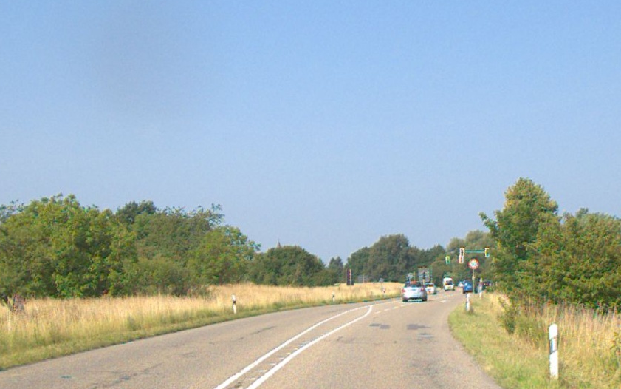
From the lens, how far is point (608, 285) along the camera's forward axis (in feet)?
116

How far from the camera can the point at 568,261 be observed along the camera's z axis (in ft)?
116

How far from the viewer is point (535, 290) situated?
118 feet

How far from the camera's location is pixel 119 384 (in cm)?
1832

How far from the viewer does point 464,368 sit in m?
23.8

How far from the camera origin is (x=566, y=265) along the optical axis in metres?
35.7

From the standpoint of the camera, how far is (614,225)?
121ft

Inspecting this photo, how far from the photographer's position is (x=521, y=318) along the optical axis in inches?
1382

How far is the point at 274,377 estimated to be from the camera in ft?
67.1
